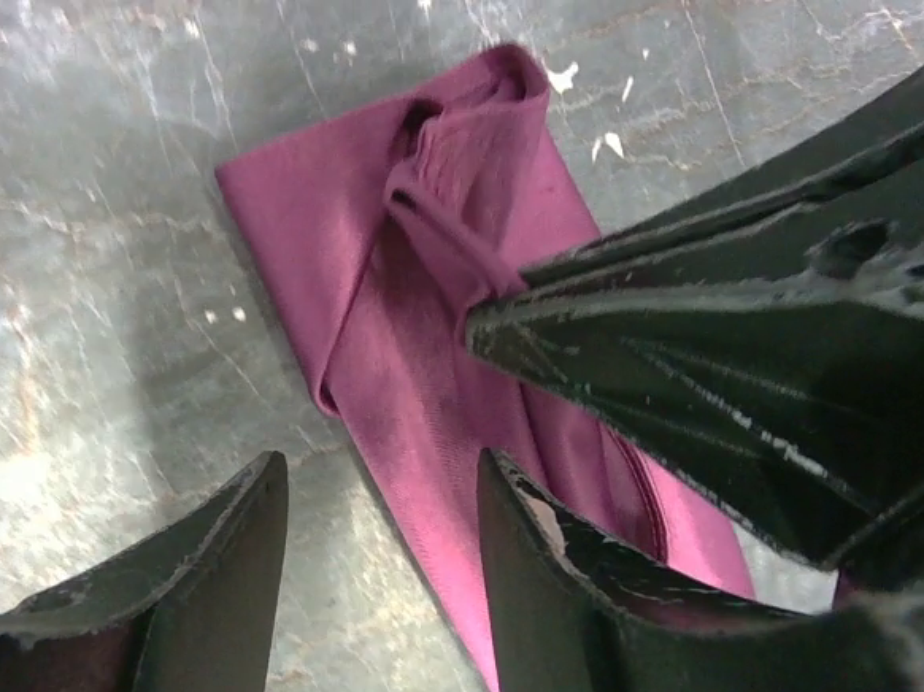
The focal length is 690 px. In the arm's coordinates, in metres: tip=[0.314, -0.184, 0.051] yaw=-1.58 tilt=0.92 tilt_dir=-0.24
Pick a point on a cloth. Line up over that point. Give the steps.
Cloth: pixel (454, 157)
Going straight down, the gripper lands at: (339, 452)
Gap right in the picture ≈ 0.012 m
Gap up in the picture ≈ 0.063 m
Picture right, in the arm's axes = (cos(yaw), sin(yaw)) = (cos(-1.58), sin(-1.58)) = (-0.009, -1.000)
Picture up, in the arm's axes = (-sin(yaw), cos(yaw)) = (1.000, -0.009)
Move = gap right × picture right + gap up × picture up = 0.012 × (-0.009, -1.000) + 0.063 × (1.000, -0.009) = (0.063, -0.013) m
Target = tip + move = (0.314, -0.184) + (0.063, -0.013) = (0.377, -0.197) m
Distance to move = √(0.063² + (-0.013)²) = 0.064 m
Lined up to begin with (within 0.02 m)? 0.064 ≥ 0.02, so no
